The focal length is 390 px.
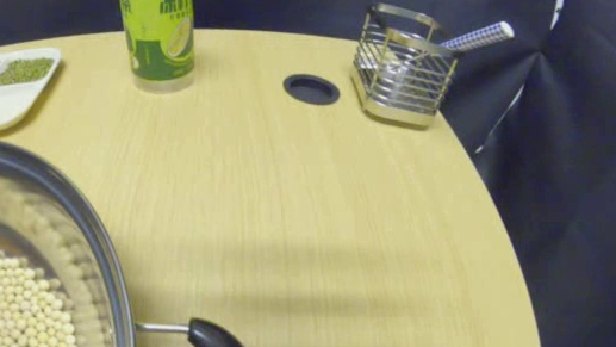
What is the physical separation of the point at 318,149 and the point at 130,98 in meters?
0.181

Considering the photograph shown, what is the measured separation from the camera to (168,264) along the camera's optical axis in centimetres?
21.1

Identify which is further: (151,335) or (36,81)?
(36,81)

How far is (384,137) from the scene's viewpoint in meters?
0.357

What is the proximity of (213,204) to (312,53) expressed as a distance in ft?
0.980

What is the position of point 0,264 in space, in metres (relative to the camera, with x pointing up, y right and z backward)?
(-0.053, -0.170, -0.155)

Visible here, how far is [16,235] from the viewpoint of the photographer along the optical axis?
156 millimetres

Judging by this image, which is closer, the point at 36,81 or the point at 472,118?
the point at 36,81

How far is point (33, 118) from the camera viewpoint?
283 millimetres

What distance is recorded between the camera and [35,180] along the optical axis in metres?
0.134

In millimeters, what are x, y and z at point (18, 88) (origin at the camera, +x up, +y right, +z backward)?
(112, -269, -288)

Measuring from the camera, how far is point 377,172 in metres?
0.317

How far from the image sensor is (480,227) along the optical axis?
0.302 m

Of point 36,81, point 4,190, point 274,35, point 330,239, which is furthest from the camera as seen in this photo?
point 274,35

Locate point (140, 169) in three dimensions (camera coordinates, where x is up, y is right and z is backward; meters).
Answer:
(0.005, -0.123, -0.262)

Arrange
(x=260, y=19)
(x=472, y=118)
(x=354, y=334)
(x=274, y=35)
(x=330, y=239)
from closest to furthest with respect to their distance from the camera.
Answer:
1. (x=354, y=334)
2. (x=330, y=239)
3. (x=274, y=35)
4. (x=260, y=19)
5. (x=472, y=118)

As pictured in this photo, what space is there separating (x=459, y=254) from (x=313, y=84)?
239 millimetres

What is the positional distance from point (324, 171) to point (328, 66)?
202 mm

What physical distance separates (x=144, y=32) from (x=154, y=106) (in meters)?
0.079

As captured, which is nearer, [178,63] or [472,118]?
[178,63]

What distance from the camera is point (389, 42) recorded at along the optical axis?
0.308m

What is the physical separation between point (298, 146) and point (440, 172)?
0.134 meters

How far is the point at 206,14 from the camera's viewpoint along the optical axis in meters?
0.541
